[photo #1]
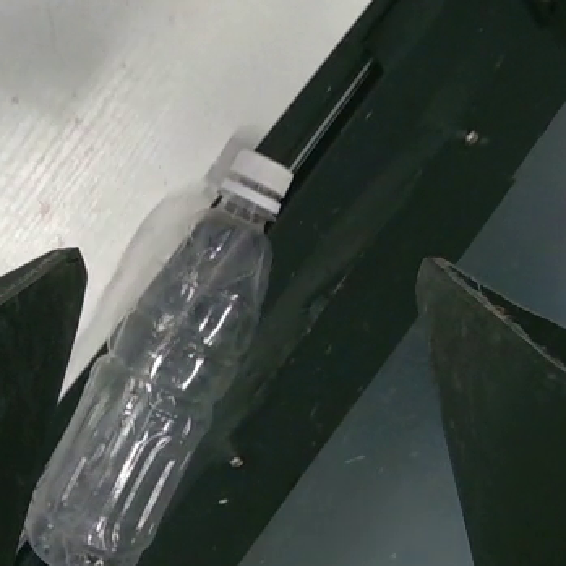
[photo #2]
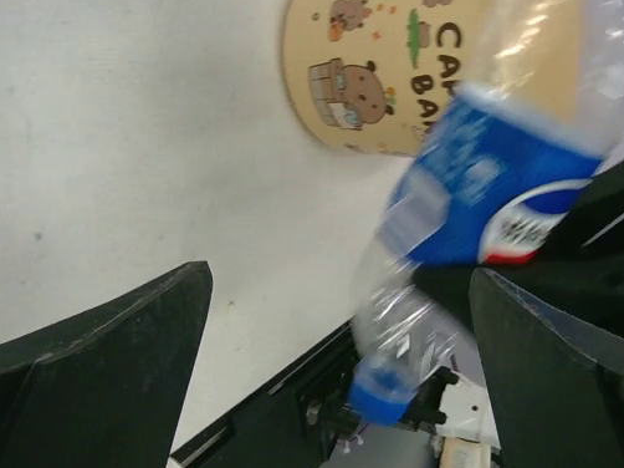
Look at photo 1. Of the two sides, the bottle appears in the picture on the left.
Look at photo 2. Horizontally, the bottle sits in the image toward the right.
